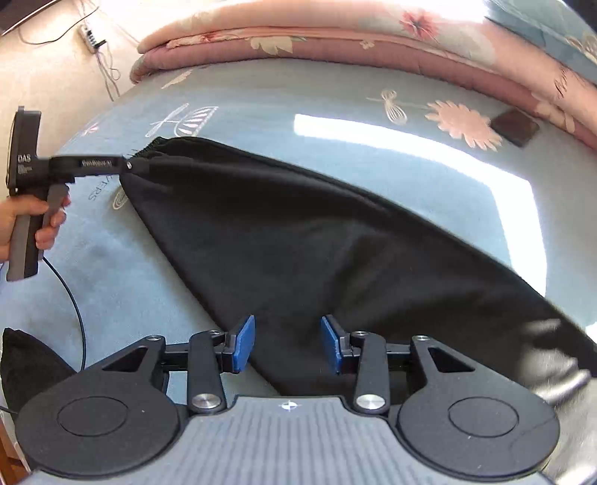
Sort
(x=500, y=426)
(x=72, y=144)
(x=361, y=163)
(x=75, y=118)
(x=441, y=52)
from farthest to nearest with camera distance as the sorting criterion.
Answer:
(x=75, y=118), (x=72, y=144), (x=441, y=52), (x=361, y=163), (x=500, y=426)

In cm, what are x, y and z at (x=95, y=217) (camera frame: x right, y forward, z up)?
(-33.9, 39.0, 7.2)

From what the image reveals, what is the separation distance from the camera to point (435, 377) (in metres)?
0.067

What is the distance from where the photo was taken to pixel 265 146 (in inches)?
15.51

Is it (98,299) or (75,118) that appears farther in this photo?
(75,118)

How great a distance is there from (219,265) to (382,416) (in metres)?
0.256

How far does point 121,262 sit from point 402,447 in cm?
38.1

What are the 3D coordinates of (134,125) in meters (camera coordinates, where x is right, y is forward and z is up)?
(-0.389, 0.548, 0.328)

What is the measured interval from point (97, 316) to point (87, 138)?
2.148ft

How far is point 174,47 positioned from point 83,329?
91.5 cm

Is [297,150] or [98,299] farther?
[297,150]

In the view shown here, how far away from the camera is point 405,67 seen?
0.484 metres

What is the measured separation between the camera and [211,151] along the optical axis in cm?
38.8

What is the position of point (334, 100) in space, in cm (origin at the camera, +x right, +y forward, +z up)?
(7.5, 44.3, 28.7)

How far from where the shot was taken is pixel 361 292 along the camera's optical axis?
0.255 meters

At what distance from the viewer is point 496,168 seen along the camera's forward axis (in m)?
0.316

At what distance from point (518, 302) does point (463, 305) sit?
2.65 inches

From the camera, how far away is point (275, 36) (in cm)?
55.5

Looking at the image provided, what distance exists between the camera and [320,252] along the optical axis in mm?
281

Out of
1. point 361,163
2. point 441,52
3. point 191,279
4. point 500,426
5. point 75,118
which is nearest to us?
point 500,426

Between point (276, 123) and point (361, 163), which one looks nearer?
point (361, 163)

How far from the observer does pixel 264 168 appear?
0.354 metres

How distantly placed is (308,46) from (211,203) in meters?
0.520
